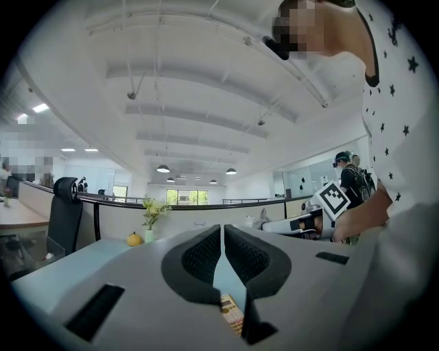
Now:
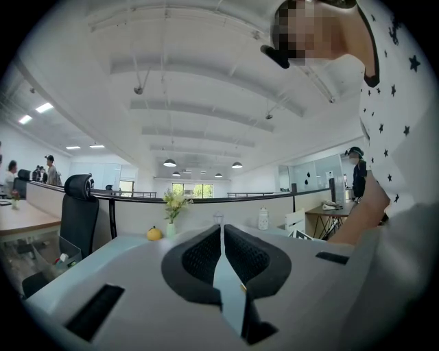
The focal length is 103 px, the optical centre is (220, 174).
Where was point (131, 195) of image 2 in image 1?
[124, 200]
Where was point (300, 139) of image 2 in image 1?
[294, 144]
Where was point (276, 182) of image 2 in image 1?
[271, 188]
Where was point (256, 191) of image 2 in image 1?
[251, 197]
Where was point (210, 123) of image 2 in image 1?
[204, 129]
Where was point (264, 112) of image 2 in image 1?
[256, 118]
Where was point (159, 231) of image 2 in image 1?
[139, 237]
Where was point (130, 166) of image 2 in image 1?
[124, 171]
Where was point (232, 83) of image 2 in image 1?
[225, 90]
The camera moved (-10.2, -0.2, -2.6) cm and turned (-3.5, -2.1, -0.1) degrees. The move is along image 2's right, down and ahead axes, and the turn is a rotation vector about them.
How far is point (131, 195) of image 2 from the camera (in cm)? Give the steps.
Match in image 1: (124, 200)
Lens distortion: too large to triangulate
Estimated depth ~ 395.6 cm
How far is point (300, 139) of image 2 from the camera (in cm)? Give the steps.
Match in image 1: (294, 144)
Lens distortion: too large to triangulate
Estimated depth ~ 304.9 cm
